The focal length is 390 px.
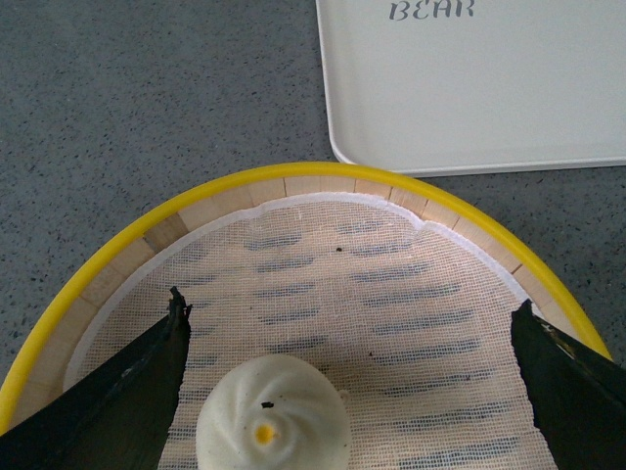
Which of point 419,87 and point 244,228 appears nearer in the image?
point 244,228

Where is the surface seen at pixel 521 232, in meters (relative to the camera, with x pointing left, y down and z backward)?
(-0.121, -0.005, -0.224)

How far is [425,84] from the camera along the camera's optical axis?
0.295m

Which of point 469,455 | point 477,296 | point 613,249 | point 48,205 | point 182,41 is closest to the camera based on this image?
point 469,455

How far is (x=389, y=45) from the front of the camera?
0.321 meters

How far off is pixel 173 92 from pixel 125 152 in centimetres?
6.4

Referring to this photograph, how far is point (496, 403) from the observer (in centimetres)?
16.3

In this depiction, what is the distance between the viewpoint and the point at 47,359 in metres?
0.146

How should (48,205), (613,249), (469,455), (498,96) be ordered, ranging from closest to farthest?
(469,455), (613,249), (48,205), (498,96)

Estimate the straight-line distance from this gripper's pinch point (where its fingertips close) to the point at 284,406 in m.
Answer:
0.051

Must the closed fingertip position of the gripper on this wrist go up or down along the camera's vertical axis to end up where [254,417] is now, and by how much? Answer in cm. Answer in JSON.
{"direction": "down", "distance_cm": 3.8}

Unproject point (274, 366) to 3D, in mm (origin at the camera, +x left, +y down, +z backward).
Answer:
(14, 47, -145)

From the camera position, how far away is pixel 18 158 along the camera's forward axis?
27.1 centimetres

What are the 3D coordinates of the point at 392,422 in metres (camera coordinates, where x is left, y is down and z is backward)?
(-0.033, 0.075, -0.160)

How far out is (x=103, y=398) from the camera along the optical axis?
0.068 m

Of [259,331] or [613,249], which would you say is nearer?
[259,331]

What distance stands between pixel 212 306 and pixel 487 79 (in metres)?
0.265

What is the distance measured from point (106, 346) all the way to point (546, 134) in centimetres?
29.3

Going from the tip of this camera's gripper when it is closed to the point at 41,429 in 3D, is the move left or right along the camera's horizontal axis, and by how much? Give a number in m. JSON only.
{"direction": "left", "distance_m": 0.052}

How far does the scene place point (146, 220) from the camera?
0.552ft

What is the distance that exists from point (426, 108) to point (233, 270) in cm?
18.6

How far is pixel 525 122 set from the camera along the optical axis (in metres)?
0.273

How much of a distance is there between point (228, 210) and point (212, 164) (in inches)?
3.18

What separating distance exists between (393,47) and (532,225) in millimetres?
188

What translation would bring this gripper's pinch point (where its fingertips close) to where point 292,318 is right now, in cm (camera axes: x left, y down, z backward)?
(1.8, 1.5, -8.2)

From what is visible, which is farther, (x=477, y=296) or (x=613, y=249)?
(x=613, y=249)

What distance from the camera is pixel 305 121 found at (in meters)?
0.274
